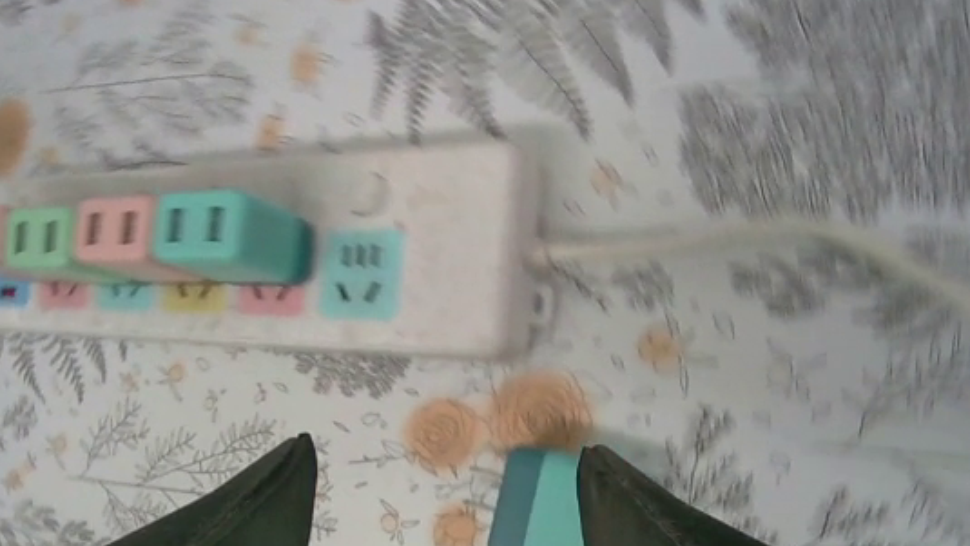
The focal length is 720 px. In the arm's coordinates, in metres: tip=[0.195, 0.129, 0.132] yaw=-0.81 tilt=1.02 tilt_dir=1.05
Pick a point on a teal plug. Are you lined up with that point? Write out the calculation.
Teal plug: pixel (537, 517)
Spot straight below the gripper: (595, 444)
Error right in the image ≈ -0.013 m
Error up in the image ≈ -0.025 m
Image right, in the arm's axes = (cos(yaw), sin(yaw)) = (cos(-0.81), sin(-0.81)) = (0.689, -0.724)
Image up, in the arm's axes = (-sin(yaw), cos(yaw)) = (0.724, 0.689)
Move = error right × image right + error up × image up = -0.013 × (0.689, -0.724) + (-0.025) × (0.724, 0.689) = (-0.027, -0.008) m
New position = tip + move = (0.195, 0.129) + (-0.027, -0.008) = (0.168, 0.121) m
Length of the move = √((-0.027)² + (-0.008)²) = 0.028 m
Lined up (within 0.02 m)? 0.028 ≥ 0.02, so no
